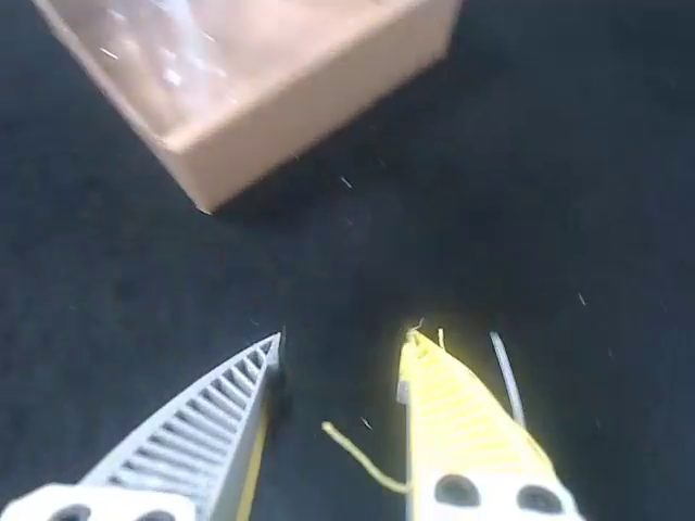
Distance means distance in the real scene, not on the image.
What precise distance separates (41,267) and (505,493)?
0.237m

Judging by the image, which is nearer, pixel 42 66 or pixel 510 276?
pixel 510 276

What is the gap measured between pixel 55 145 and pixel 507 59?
0.252 m

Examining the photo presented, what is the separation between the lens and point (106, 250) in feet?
0.789

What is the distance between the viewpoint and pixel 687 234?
227mm

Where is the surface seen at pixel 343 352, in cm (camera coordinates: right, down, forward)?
(0.4, 4.2, 21.3)

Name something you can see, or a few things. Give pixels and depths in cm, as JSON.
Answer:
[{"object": "tube", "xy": [506, 373], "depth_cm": 20.6}]

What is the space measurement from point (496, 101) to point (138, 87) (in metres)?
0.192

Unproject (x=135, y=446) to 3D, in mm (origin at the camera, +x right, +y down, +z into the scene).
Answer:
(-34, 33, 85)

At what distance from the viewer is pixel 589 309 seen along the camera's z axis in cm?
21.5

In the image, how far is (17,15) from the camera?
31.1cm

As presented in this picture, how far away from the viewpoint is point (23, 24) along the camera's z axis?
30.8 centimetres

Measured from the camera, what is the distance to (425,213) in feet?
0.777

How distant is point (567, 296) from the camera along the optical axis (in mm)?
218

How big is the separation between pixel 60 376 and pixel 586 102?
11.32 inches

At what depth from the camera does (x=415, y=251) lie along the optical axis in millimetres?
229

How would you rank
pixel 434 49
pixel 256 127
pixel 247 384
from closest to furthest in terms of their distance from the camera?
pixel 247 384 < pixel 256 127 < pixel 434 49
